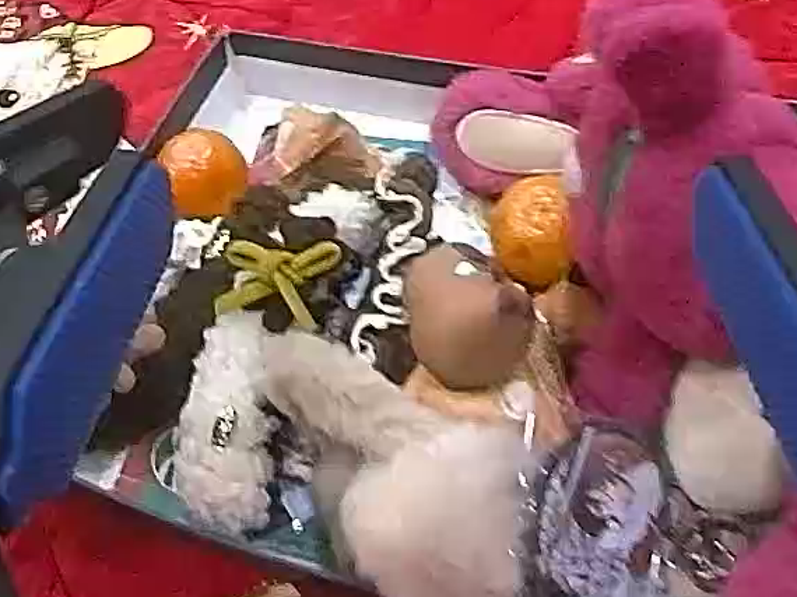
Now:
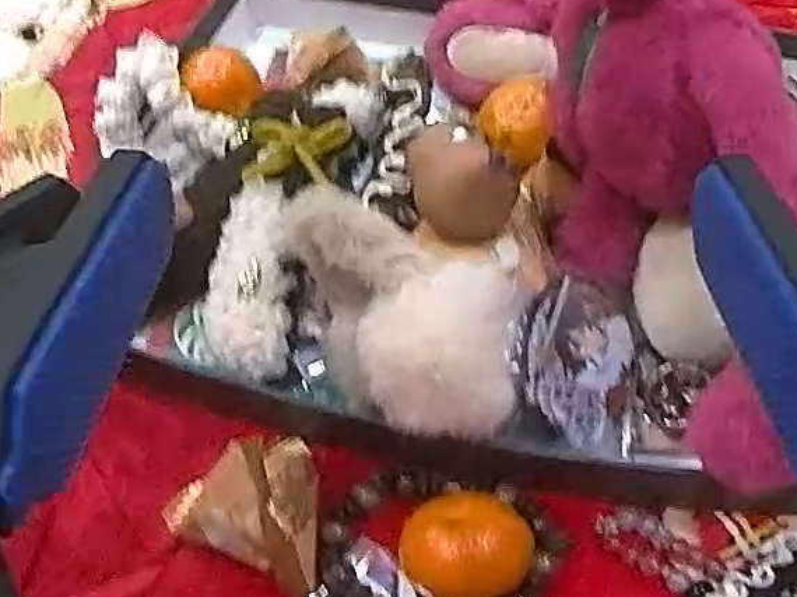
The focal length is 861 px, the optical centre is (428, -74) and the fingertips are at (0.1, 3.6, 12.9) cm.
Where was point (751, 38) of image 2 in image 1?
out of view
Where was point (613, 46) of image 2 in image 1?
[648, 174]
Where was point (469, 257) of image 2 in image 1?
[473, 412]
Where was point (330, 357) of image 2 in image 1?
[319, 505]
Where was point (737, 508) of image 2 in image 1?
out of view
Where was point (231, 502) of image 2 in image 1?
out of view
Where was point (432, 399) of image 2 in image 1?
[429, 585]
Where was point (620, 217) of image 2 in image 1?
[651, 355]
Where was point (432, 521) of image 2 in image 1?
out of view
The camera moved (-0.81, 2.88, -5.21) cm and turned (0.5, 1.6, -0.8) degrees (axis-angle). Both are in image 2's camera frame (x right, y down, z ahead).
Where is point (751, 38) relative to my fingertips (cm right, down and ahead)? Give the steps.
Same point in image 1: out of view, so can't triangulate
Depth ≈ 24.0 cm
Right of the camera ≈ 9.5 cm
Down from the camera ≈ 3.3 cm
Offset = (right, down, depth) - fingertips = (9.5, 3.3, 24.0) - (0.1, 3.6, 12.9) = (9.4, -0.3, 11.1) cm
Between the fingers? no
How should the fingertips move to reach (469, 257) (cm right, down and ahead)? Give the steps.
Same point in image 1: (473, 412)
Lens distortion: too large to triangulate
Depth ≈ 26.5 cm
Right of the camera ≈ 1.3 cm
Down from the camera ≈ 10.8 cm
Offset = (right, down, depth) - fingertips = (1.3, 10.8, 26.5) - (0.1, 3.6, 12.9) = (1.2, 7.2, 13.6) cm
Between the fingers? no
